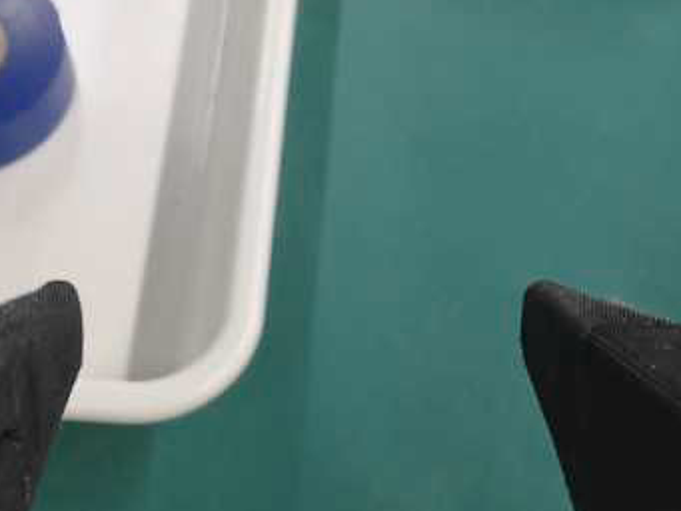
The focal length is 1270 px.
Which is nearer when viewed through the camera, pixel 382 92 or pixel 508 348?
pixel 508 348

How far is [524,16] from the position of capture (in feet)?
1.451

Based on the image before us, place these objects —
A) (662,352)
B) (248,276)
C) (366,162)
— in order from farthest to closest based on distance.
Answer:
(366,162), (248,276), (662,352)

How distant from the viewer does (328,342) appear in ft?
1.228

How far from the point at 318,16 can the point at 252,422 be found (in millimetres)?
154

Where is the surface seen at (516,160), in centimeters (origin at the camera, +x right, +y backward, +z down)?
(5.6, -41.1, -3.0)

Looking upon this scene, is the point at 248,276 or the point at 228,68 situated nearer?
the point at 248,276

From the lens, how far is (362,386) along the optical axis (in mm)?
367

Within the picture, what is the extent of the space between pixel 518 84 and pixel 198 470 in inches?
6.69

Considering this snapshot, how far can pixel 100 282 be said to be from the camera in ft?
1.257

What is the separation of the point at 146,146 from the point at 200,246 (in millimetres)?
44

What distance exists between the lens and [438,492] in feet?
1.150

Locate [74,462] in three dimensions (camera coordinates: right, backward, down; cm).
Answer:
(-7.4, -35.3, 5.8)

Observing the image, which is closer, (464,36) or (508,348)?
(508,348)

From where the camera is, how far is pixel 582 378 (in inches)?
5.52

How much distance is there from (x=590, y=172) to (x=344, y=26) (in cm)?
9.9

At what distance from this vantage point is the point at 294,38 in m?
0.436

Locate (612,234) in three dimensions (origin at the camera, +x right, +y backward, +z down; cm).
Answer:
(8.4, -39.6, -0.6)

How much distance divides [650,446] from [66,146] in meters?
0.318

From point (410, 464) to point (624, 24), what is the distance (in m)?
0.180

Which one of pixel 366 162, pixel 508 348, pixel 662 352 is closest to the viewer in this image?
pixel 662 352

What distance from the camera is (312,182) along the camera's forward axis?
0.404 m

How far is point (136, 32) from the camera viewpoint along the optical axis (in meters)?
0.436
